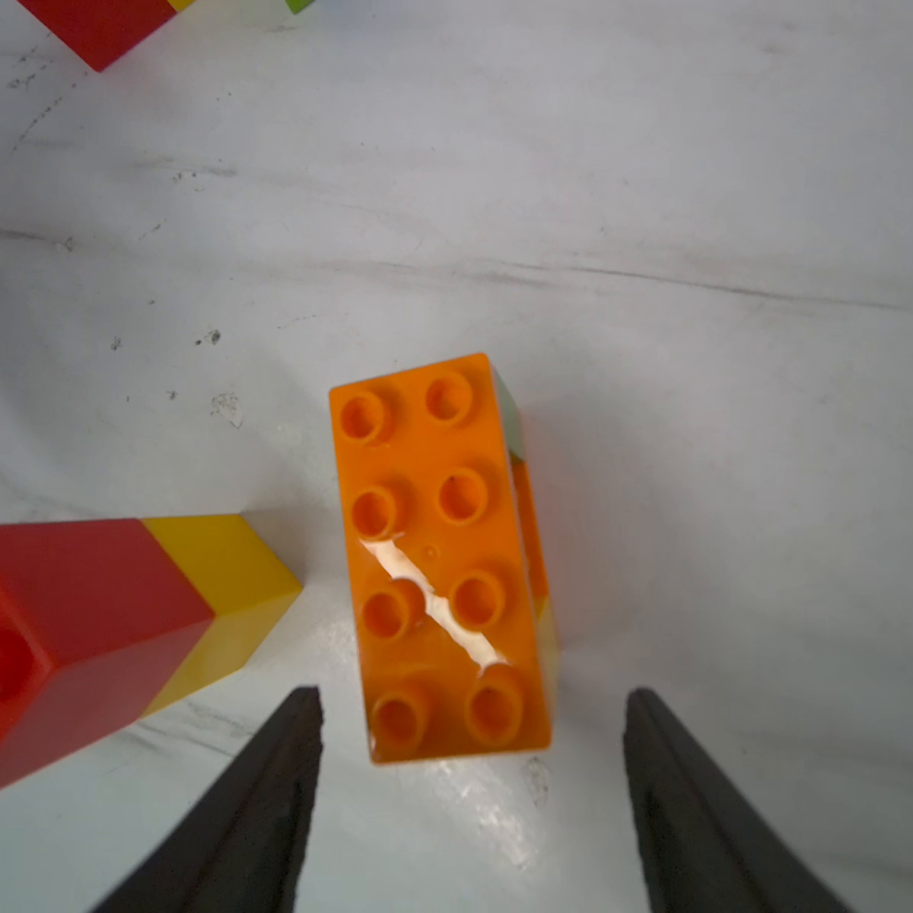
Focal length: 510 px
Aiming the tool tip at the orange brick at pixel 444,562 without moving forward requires 0.01 m left and 0.03 m up.
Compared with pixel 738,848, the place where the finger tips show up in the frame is higher.
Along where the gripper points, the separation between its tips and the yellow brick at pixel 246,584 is 0.04 m.
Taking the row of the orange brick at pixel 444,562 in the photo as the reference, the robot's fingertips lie below it.
